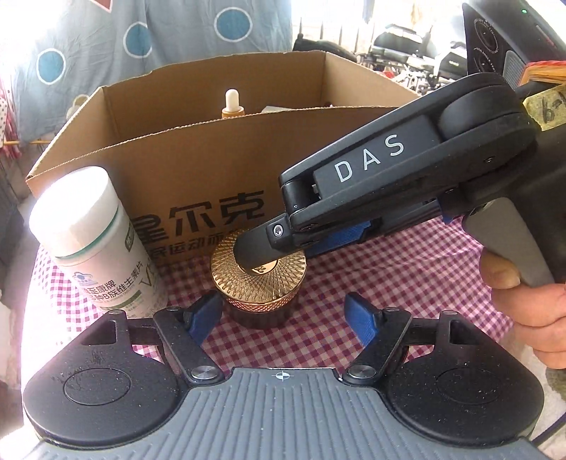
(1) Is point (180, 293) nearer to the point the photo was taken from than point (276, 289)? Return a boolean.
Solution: False
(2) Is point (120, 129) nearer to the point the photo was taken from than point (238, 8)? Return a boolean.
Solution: True
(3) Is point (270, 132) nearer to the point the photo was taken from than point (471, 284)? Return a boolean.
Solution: True
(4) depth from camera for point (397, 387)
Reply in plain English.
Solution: From where the picture was taken, point (397, 387) is about 53 millimeters away.
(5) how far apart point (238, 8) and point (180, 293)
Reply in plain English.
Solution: Point (180, 293) lies at a distance from point (238, 8) of about 1486 millimeters.
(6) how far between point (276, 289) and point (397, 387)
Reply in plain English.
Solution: The estimated distance from point (397, 387) to point (276, 289) is 89 millimeters.
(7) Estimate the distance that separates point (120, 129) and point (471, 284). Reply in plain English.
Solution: The real-world distance between point (120, 129) and point (471, 284) is approximately 424 millimeters.
